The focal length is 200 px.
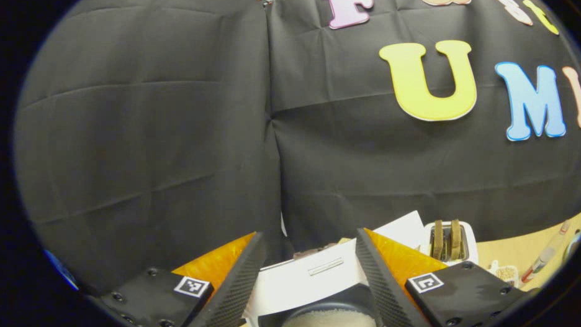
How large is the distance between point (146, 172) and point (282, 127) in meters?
0.609

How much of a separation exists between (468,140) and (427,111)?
0.184 meters

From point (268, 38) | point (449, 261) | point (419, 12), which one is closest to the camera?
point (449, 261)

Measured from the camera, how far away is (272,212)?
3.077ft

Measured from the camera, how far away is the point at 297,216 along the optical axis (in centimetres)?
94.3

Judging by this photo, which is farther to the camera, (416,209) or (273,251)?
(273,251)

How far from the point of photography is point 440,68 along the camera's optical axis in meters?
0.440

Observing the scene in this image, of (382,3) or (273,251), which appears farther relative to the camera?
(273,251)

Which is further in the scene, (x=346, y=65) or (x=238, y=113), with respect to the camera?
(x=238, y=113)

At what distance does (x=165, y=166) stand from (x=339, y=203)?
2.244 ft

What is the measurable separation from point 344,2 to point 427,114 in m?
0.689

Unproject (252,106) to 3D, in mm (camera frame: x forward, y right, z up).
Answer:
(851, -174, 288)

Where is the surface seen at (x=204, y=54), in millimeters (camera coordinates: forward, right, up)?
(653, -373, 501)

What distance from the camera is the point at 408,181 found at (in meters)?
0.603

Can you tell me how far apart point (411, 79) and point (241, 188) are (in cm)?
80.8

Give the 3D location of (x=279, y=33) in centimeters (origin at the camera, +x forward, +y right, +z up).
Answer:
(83.9, -7.8, 77.2)

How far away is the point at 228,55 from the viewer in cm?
73.6

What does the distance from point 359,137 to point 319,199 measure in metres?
0.355

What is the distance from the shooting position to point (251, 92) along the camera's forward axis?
0.840m

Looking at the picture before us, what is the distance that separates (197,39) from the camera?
24.04 inches

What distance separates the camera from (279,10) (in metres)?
0.812

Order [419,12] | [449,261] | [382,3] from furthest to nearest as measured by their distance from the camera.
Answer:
[382,3] → [419,12] → [449,261]

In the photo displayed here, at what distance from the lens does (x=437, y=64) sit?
443 mm
